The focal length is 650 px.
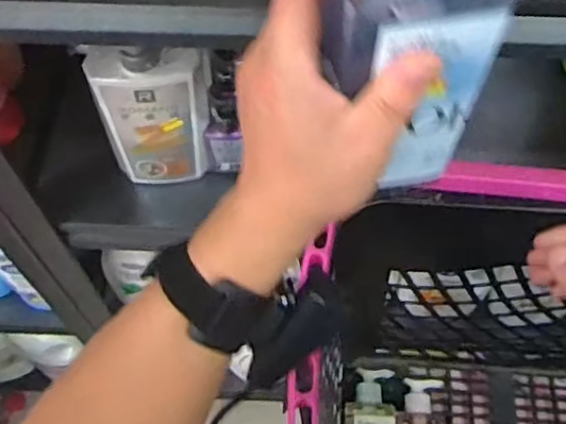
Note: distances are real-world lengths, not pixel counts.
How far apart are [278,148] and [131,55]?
32.9cm

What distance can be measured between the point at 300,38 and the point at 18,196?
47.8cm

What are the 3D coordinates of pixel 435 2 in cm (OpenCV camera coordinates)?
(6.3, -8.7, 26.2)

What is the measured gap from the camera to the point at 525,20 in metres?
0.439

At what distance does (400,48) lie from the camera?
26.3 centimetres

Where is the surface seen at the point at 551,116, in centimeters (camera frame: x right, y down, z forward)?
(34.6, -12.5, 83.1)

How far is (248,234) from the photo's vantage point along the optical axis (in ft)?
1.060

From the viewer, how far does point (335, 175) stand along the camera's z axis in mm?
301

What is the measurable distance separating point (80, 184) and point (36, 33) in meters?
0.322

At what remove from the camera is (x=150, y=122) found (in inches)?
25.44

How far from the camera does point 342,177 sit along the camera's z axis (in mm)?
302

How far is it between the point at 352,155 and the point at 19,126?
62.1 cm

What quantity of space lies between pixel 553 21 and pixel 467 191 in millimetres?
248

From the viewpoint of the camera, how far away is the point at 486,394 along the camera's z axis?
997 millimetres

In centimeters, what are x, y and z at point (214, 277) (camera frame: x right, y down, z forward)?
(-3.4, 3.2, 33.4)

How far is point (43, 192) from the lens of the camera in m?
0.749

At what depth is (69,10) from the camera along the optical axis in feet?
1.423

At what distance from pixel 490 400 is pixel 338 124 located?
822mm
